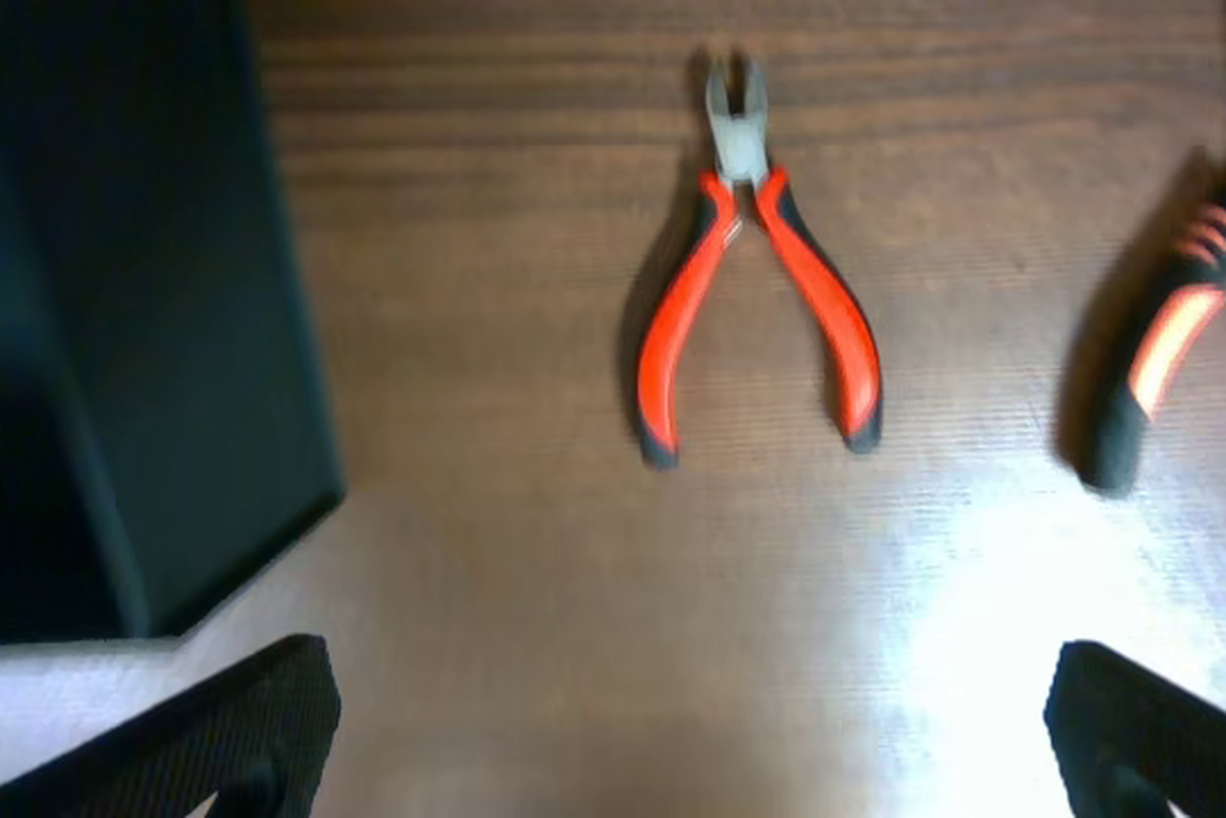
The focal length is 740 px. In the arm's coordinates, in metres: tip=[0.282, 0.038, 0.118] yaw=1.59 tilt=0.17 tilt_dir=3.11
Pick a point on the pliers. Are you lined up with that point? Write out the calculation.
Pliers: pixel (739, 128)
Spot straight below the gripper: (689, 412)
Gap right in the picture ≈ 0.013 m
Gap up in the picture ≈ 0.079 m
Picture right, in the arm's axes = (cos(yaw), sin(yaw)) = (cos(1.59), sin(1.59)) = (-0.019, 1.000)
Picture up, in the arm's axes = (-sin(yaw), cos(yaw)) = (-1.000, -0.019)
Move = gap right × picture right + gap up × picture up = 0.013 × (-0.019, 1.000) + 0.079 × (-1.000, -0.019) = (-0.079, 0.011) m
New position = tip + move = (0.282, 0.038) + (-0.079, 0.011) = (0.203, 0.049) m
Distance to move = √((-0.079)² + 0.011²) = 0.080 m
Lined up (within 0.02 m)? 0.080 ≥ 0.02, so no
